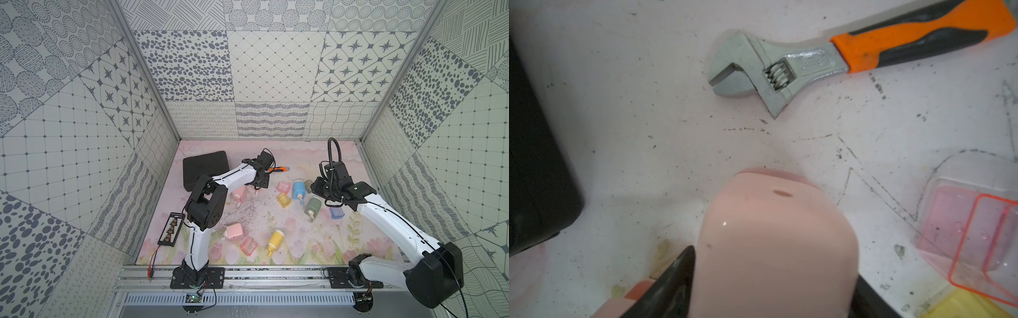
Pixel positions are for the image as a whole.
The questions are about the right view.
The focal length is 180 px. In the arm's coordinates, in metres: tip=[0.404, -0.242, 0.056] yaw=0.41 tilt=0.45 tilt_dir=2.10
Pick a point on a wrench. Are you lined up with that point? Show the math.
Wrench: pixel (756, 74)
Going straight down, the gripper lands at: (763, 224)
Gap right in the image: about -0.002 m
Gap up in the image: about 0.098 m
Image right, in the arm's axes = (cos(yaw), sin(yaw)) = (cos(0.41), sin(0.41)) = (0.917, 0.399)
Image up, in the arm's axes = (-sin(yaw), cos(yaw)) = (-0.399, 0.917)
Move = gap right * image right + gap up * image up = -0.002 * (0.917, 0.399) + 0.098 * (-0.399, 0.917) = (-0.041, 0.089) m
Goal = tip + move = (0.404, -0.242) + (-0.041, 0.089) = (0.363, -0.153) m
Length of the move = sqrt((-0.041)^2 + 0.089^2) = 0.098 m
Lined up (within 0.02 m)? 0.098 >= 0.02, so no
